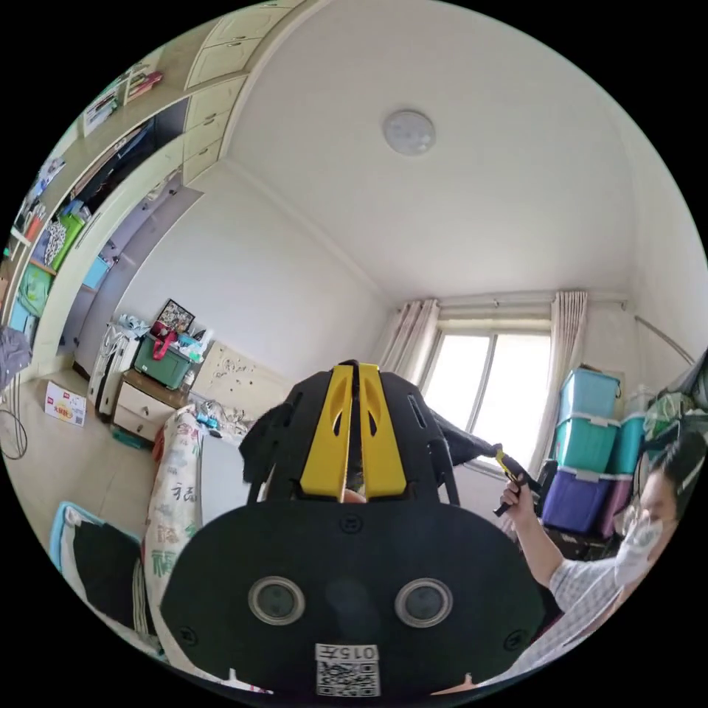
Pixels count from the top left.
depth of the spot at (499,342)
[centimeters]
It's roughly 230.8 cm from the lens.
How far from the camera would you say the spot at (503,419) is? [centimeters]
183.0 cm or so.
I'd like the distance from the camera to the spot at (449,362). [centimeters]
268.1 cm or so.
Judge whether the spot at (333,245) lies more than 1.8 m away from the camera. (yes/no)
Yes
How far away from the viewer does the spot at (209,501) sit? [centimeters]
About 63.7 cm from the camera.
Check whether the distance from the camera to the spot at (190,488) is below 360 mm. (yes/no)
No
